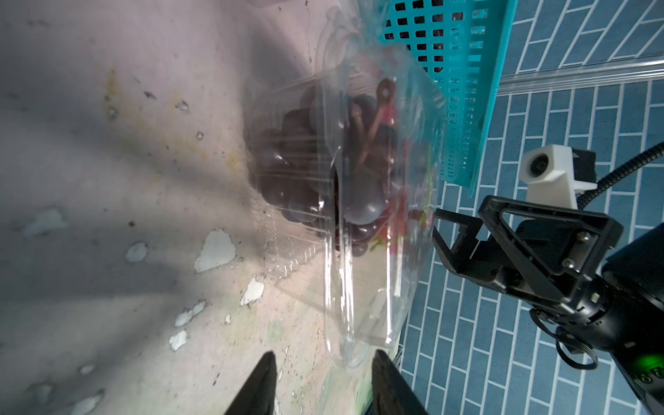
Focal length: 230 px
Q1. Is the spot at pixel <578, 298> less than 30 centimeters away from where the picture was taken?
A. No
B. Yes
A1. B.

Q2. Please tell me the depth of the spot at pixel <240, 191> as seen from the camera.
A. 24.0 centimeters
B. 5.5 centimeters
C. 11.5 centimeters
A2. C.

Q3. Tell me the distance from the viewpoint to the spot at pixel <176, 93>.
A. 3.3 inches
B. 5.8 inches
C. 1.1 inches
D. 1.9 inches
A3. A.

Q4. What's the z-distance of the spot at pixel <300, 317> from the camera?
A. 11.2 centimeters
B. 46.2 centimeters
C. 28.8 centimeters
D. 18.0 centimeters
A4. D.

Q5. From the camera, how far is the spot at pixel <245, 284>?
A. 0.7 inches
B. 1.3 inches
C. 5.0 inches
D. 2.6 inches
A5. C.

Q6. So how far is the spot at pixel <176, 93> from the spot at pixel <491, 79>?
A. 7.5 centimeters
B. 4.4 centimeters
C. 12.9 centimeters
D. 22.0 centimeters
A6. D.

